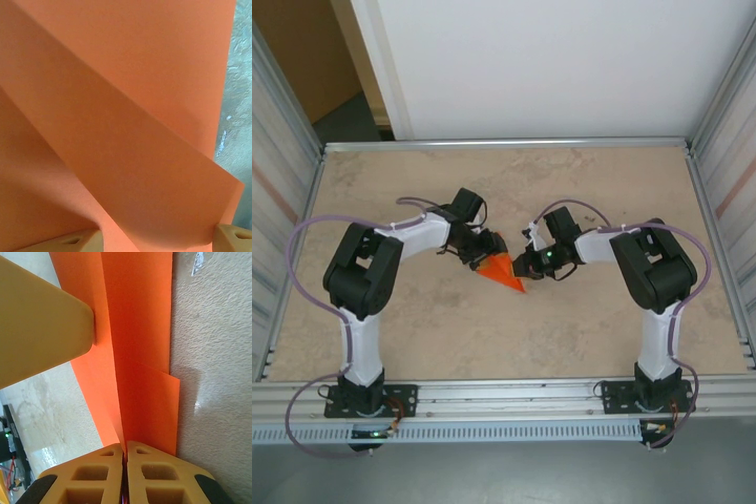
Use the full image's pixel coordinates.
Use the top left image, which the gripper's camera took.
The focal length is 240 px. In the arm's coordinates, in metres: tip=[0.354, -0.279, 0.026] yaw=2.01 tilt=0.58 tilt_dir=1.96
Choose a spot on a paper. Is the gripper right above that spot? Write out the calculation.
Paper: pixel (111, 124)
Going straight down, the gripper lands at: (154, 236)
Error right in the image ≈ -0.012 m
Error up in the image ≈ 0.048 m
Image right, in the arm's axes = (cos(yaw), sin(yaw)) = (cos(2.01), sin(2.01)) = (-0.425, 0.905)
Image up, in the arm's axes = (-sin(yaw), cos(yaw)) = (-0.905, -0.425)
Move = error right × image right + error up × image up = -0.012 × (-0.425, 0.905) + 0.048 × (-0.905, -0.425) = (-0.038, -0.031) m
Target = tip + move = (0.354, -0.279) + (-0.038, -0.031) = (0.316, -0.310) m
Length of the move = √((-0.038)² + (-0.031)²) = 0.049 m
Lined up (within 0.02 m)? 0.049 ≥ 0.02, so no
